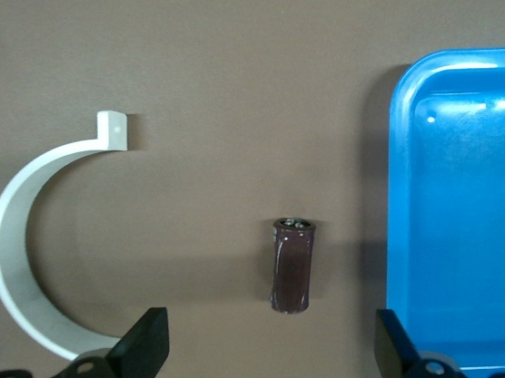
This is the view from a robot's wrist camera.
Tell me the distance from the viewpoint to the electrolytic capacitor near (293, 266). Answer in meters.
0.240 m
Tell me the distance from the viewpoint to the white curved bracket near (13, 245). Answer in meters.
0.247 m
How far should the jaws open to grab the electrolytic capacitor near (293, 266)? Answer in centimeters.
2.5 cm
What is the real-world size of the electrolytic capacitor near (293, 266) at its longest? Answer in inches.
2.6 in
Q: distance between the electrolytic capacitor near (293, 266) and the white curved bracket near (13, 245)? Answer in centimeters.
19.9 cm
